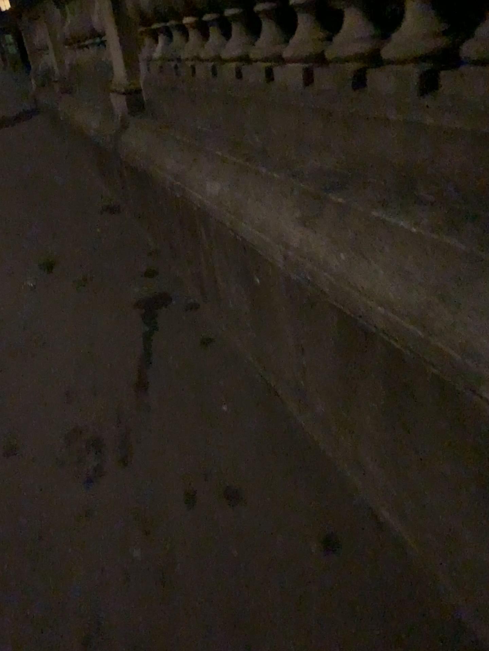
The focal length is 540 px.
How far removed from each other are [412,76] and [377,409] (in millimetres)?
745

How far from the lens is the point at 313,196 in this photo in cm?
141

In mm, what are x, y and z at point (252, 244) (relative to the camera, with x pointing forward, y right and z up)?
(1653, 27, 228)

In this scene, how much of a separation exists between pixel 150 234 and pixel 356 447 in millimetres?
1944

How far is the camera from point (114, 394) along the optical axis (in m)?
2.04

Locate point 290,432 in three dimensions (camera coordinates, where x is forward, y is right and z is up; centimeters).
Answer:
(175, 15, -37)

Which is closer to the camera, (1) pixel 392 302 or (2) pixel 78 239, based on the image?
(1) pixel 392 302

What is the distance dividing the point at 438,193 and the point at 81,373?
5.19 ft

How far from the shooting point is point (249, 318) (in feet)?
6.20

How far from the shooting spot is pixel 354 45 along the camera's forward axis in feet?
4.68

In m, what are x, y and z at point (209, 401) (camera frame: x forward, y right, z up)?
(1.93, -0.12, -0.30)

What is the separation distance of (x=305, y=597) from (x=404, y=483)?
360mm

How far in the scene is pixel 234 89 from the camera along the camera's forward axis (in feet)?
6.63

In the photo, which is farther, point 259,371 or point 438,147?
point 259,371

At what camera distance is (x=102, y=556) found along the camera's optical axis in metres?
1.46

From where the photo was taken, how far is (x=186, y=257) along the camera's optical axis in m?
2.49

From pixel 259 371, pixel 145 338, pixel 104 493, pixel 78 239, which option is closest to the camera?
pixel 104 493

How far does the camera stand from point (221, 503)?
5.09 feet

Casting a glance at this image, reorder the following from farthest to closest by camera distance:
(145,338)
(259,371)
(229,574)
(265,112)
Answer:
(145,338)
(259,371)
(265,112)
(229,574)

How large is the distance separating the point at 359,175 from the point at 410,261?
0.38 m

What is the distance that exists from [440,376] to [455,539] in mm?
380

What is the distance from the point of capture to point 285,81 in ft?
5.42

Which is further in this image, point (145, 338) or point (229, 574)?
point (145, 338)
